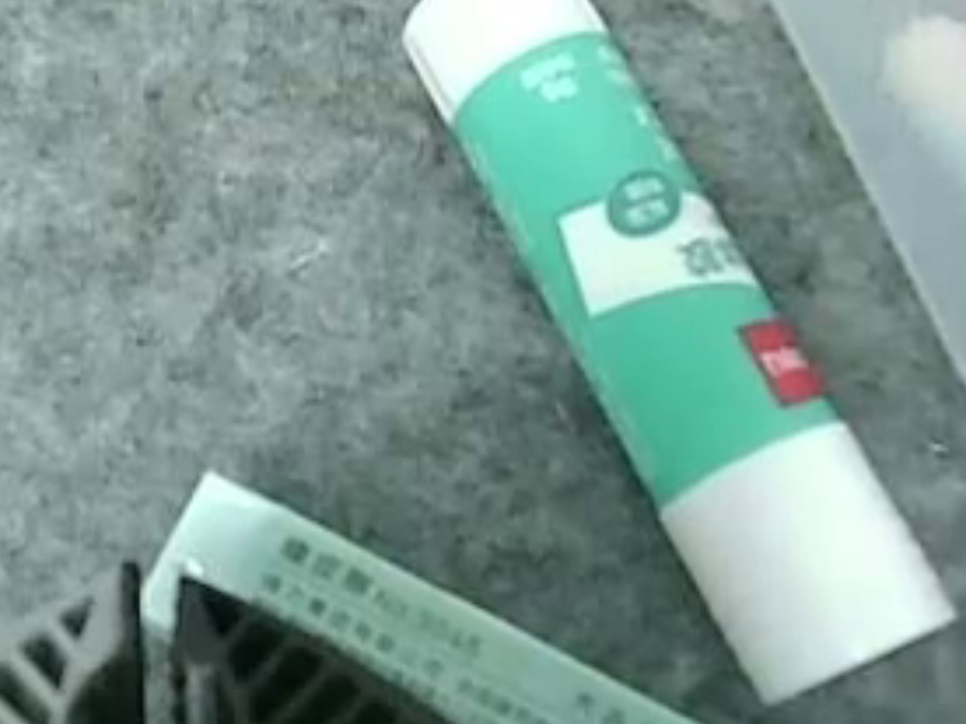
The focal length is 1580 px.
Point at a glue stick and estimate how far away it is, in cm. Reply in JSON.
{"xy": [792, 543], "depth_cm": 14.4}
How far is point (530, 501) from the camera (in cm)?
16.4
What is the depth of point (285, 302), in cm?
17.4
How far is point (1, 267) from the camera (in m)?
0.177
